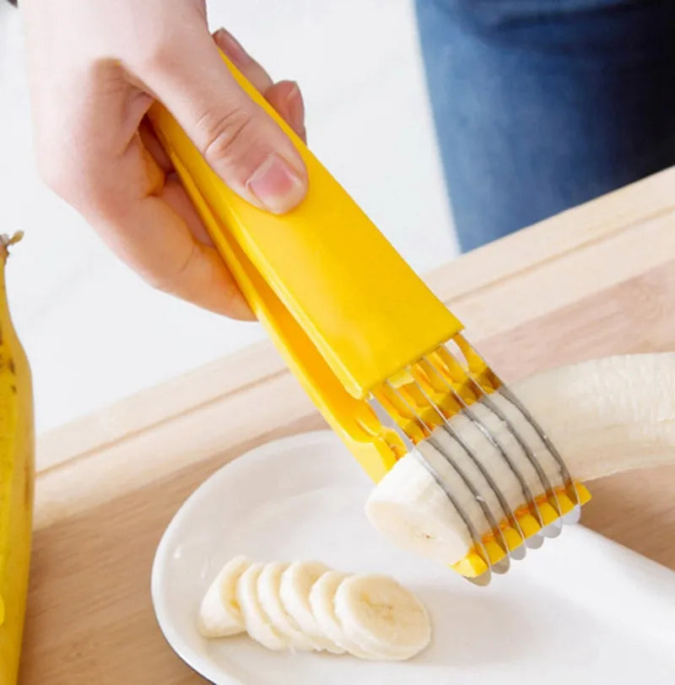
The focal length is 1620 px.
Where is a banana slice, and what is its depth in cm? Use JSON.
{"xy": [382, 617], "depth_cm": 51.2}
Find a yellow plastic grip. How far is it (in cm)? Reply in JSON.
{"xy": [321, 266], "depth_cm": 45.8}
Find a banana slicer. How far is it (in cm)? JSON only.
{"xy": [368, 338], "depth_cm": 45.1}
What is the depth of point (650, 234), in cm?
63.9
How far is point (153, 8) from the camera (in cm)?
47.4
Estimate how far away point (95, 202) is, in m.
0.510
